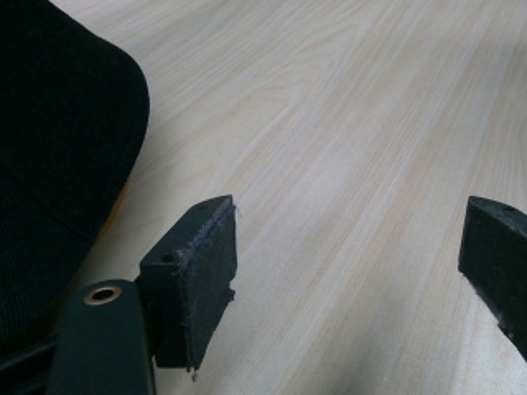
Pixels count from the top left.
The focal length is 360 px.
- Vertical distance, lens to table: 6 inches.
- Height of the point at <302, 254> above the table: 0 inches.
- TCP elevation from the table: 2 inches.
